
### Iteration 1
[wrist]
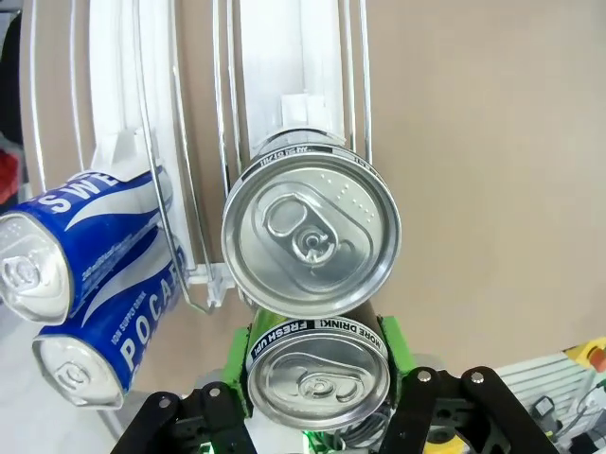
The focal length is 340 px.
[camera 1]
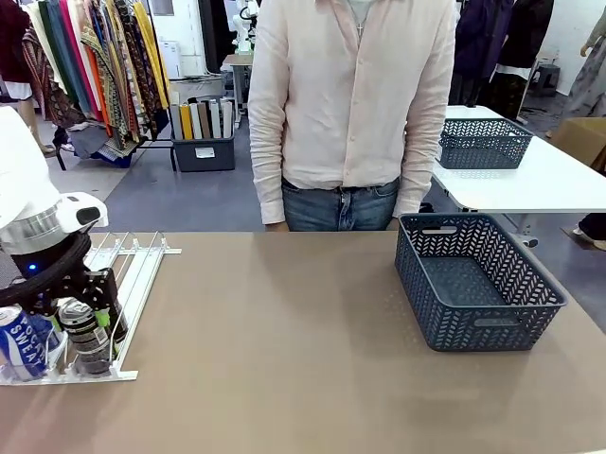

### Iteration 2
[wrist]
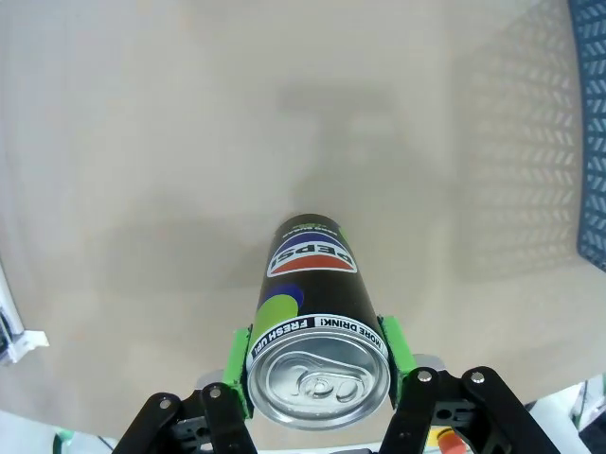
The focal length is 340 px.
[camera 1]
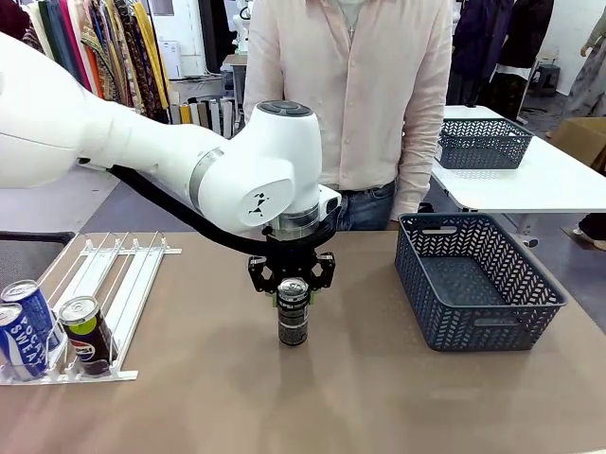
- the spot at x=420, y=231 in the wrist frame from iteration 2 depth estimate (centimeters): 25
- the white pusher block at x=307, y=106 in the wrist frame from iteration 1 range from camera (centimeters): 22
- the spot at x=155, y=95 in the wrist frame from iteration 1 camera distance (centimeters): 21
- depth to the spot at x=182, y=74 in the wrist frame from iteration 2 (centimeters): 21
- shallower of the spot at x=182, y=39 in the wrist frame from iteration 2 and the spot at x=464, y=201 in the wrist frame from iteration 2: spot at x=182, y=39 in the wrist frame from iteration 2
